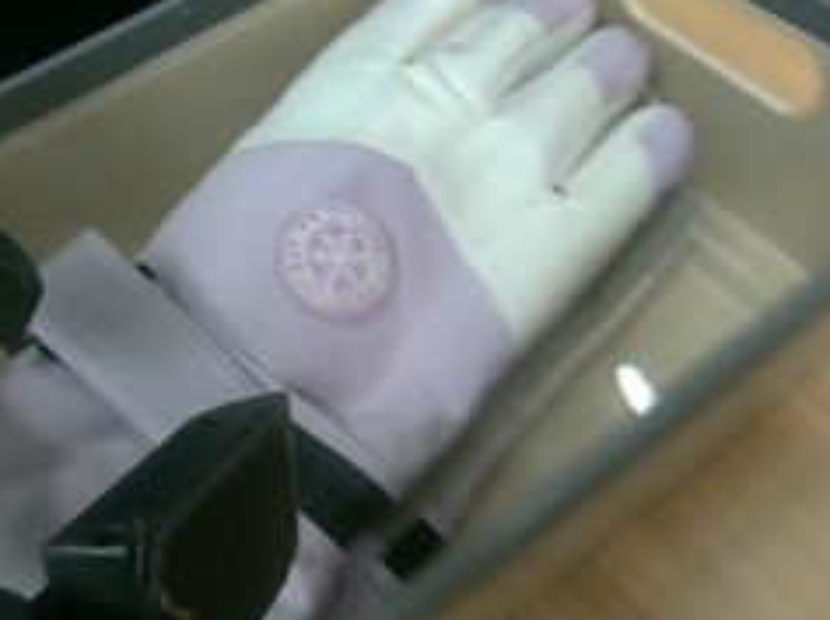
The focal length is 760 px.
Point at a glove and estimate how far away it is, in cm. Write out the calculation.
Location: (453, 169)
Edges: (192, 191), (415, 471)
Size in the image = √((415 − 192)² + (471 − 191)²) = 358 px
Real size ≈ 9.4 cm
Distance = focal length × real size / size in the image = 760 × 9.4 / 358 = 20.0 cm
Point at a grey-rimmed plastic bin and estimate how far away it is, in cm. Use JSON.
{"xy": [75, 152], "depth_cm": 22.5}
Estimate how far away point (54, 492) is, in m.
0.171
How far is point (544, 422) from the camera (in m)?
0.242
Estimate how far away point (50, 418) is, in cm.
17.5
